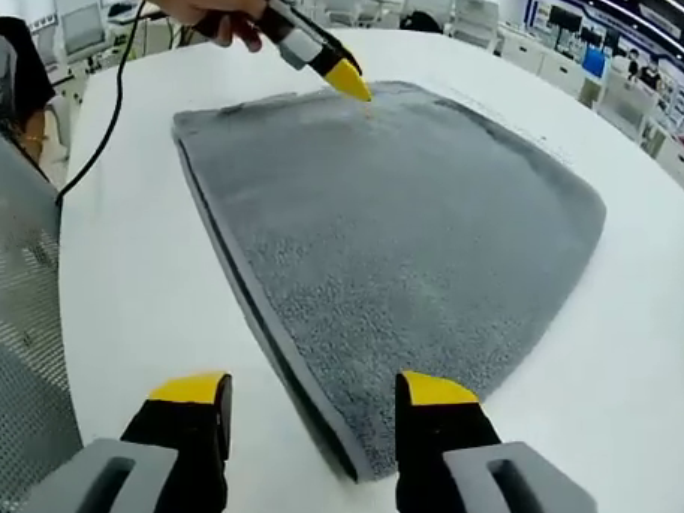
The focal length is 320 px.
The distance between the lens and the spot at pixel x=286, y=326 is 16.5 cm.
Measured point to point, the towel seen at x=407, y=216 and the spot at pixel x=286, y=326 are 12.3 cm apart.
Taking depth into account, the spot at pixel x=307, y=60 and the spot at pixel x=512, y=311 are 26.9 cm apart.
